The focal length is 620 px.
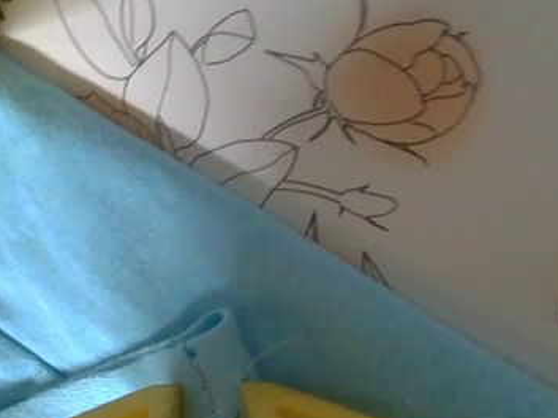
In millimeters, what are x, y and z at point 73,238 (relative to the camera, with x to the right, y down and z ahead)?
(-35, 5, 102)

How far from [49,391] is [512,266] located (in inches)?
3.18

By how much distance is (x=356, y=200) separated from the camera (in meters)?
0.088

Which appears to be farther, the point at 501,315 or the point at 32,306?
the point at 32,306

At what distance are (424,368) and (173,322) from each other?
0.038 m

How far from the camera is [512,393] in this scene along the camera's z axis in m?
0.086

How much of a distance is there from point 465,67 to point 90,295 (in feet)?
0.224

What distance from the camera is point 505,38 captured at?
7.5cm

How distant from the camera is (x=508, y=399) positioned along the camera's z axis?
0.087 metres

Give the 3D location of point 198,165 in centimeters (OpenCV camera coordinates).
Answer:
(-1.3, -0.7, 9.7)

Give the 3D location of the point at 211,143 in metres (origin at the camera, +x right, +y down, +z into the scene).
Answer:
(-0.011, -0.010, 0.095)

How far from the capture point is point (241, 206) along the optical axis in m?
0.094

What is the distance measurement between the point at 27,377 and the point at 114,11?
0.229ft

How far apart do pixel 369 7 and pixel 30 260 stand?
0.071 m

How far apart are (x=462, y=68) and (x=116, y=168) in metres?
0.053

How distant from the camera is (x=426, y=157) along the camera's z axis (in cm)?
8.3

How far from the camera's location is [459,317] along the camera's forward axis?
0.289 ft

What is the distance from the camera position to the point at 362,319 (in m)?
0.090

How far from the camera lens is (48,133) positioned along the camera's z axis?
99 mm
